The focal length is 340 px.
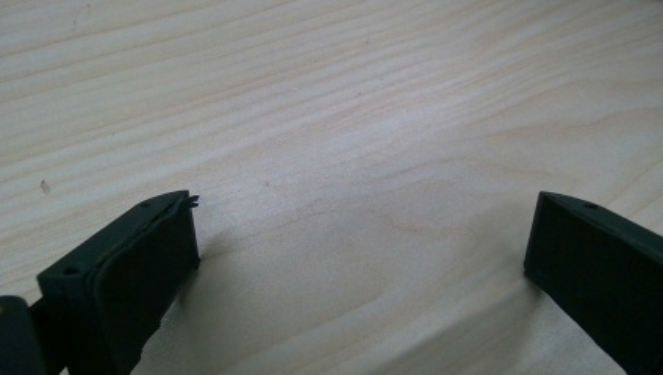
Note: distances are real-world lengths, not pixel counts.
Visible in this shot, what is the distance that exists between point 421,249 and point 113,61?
5.31 inches

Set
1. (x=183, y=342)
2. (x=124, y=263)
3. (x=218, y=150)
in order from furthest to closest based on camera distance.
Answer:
(x=218, y=150) > (x=183, y=342) > (x=124, y=263)

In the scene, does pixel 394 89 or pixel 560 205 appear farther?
pixel 394 89

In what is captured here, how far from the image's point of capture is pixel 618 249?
61 millimetres

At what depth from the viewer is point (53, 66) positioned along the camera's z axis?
0.431 feet

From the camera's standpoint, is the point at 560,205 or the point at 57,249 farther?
the point at 57,249

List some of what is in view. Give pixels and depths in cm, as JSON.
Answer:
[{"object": "table", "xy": [352, 117], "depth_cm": 12.0}]

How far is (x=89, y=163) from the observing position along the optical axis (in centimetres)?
11.2

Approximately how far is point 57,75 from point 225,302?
0.113 m

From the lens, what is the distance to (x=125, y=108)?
122 mm

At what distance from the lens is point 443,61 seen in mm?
131

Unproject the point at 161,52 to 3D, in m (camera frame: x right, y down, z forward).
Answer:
(-0.067, -0.054, 0.134)

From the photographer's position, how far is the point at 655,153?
112 mm

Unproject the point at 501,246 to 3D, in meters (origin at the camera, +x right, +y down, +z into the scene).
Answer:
(0.050, 0.017, 0.099)

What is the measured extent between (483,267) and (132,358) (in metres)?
0.088

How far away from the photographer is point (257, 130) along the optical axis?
0.118m

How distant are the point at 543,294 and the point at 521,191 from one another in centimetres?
3.2

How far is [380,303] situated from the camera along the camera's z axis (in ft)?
0.303
